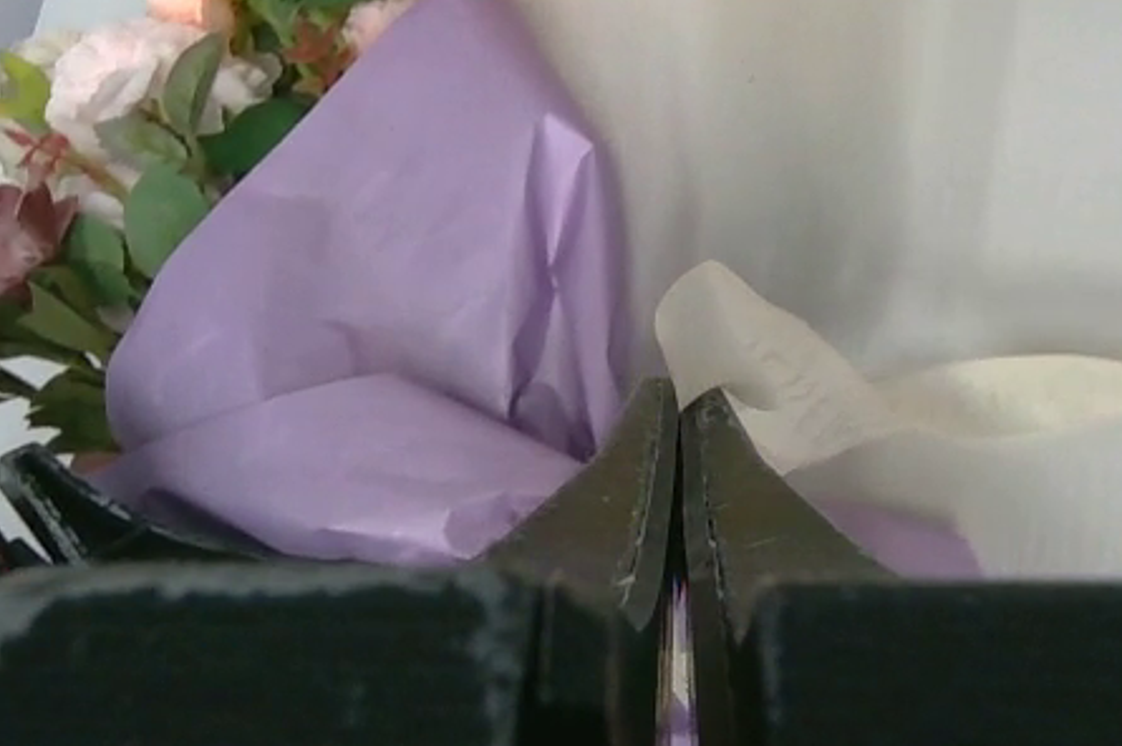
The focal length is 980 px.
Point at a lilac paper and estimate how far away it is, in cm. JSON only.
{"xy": [364, 371], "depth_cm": 32.1}
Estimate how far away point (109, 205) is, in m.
0.349
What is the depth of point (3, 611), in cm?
3.4
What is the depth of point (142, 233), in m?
0.339
